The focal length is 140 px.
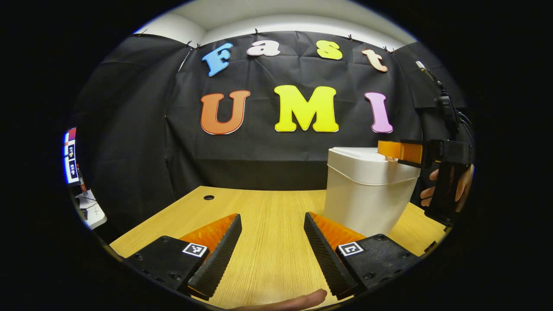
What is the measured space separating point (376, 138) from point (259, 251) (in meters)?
0.753

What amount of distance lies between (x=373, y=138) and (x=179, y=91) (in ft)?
3.753

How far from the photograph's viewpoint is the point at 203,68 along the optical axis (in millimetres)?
598

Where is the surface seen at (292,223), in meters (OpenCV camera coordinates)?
(0.056, 0.227, 0.384)

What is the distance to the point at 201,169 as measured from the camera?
651mm

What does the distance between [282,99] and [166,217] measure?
0.767 meters

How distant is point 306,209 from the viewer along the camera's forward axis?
0.467 metres

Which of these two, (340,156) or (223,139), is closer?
(340,156)

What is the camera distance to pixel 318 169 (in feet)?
2.037

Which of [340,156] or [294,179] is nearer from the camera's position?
[340,156]

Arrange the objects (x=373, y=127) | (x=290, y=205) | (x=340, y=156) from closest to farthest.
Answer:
1. (x=340, y=156)
2. (x=290, y=205)
3. (x=373, y=127)

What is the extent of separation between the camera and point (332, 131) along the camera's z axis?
0.616 metres

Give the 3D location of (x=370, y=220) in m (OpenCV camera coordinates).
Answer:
(0.192, 0.138, 0.203)

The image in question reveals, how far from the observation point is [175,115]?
0.594m

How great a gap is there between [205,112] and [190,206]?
0.527 metres

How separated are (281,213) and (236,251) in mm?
225

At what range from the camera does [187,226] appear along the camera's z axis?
31.7 centimetres

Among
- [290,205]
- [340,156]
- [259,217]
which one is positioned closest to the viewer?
[340,156]

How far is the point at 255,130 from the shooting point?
0.636 meters

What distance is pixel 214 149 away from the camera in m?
0.637

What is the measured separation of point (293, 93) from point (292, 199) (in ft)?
1.888

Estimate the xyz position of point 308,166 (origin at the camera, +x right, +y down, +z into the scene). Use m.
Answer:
(0.156, 0.039, 0.622)
